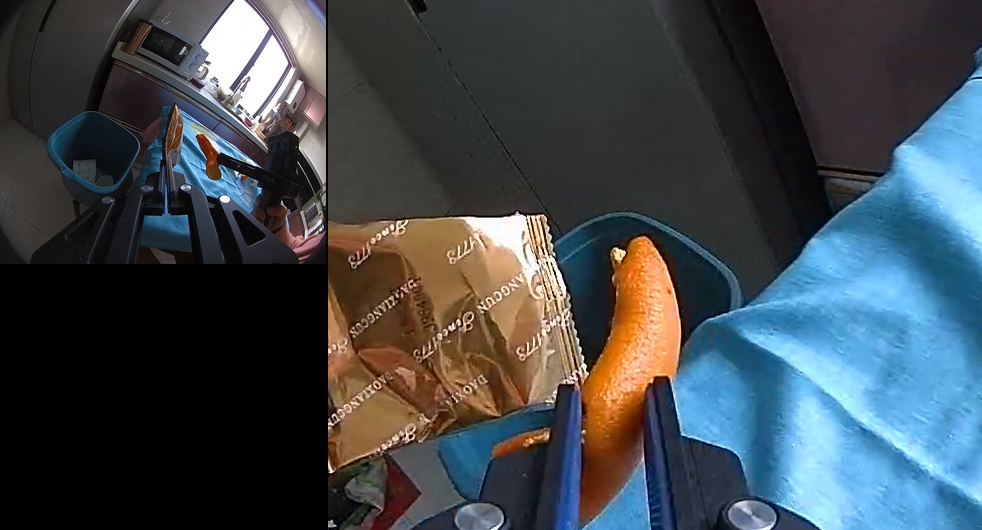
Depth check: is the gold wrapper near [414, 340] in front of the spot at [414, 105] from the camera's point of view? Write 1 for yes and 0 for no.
1

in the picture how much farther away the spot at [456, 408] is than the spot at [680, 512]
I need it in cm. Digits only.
10.6

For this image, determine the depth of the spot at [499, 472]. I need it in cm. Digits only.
9.2

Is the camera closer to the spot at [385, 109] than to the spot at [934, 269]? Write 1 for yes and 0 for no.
0

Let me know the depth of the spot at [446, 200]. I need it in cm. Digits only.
146.8

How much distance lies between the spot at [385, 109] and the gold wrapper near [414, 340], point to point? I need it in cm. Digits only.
131.2

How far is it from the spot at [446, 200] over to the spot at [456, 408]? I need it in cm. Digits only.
137.8

